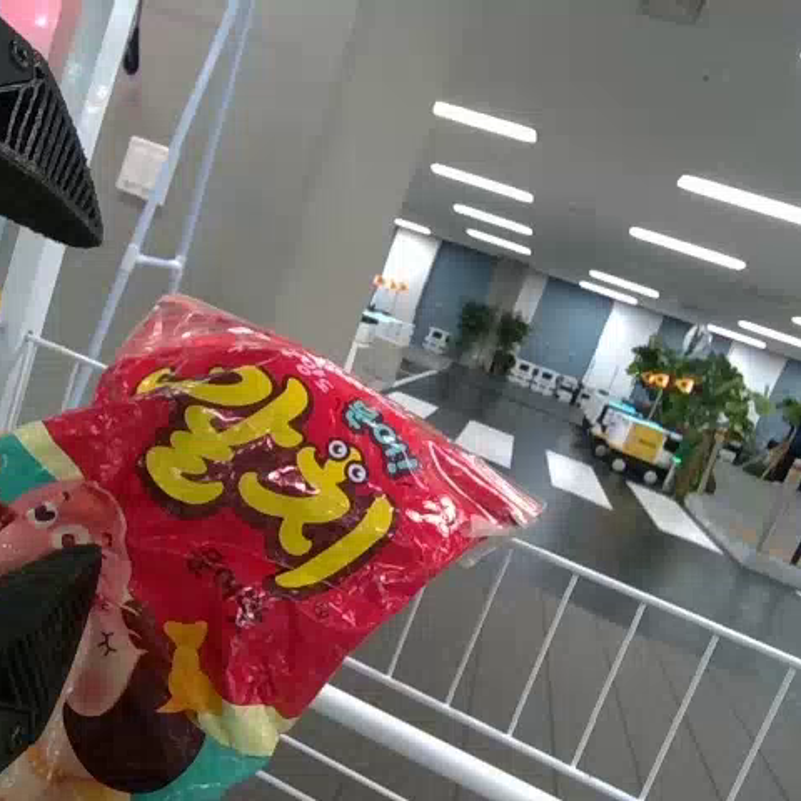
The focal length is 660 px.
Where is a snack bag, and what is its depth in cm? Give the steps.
Pixel: (267, 508)
Endpoints: (47, 421), (305, 705)
Apparent span = sqrt((305 - 47)^2 + (705 - 421)^2) = 384 px
Real span: about 11.1 cm
Depth = focal length * real span / apparent span = 660 * 11.1 / 384 = 19.1 cm
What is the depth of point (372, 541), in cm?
19.3
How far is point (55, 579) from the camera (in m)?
0.155
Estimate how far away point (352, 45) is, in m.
1.283
